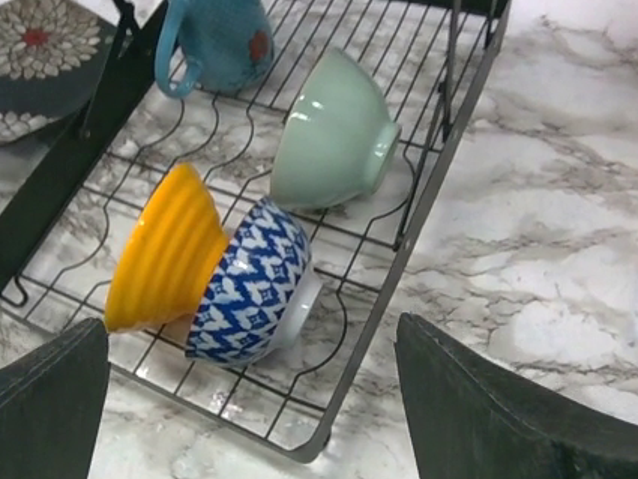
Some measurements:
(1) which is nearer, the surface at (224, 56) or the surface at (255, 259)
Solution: the surface at (255, 259)
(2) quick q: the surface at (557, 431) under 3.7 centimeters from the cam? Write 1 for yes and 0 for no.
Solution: 0
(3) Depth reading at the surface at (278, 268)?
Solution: The surface at (278, 268) sits about 33.8 centimeters away.
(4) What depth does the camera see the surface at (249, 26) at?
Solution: Maybe 48.2 centimeters.
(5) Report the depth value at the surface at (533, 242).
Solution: Looks like 44.3 centimeters.
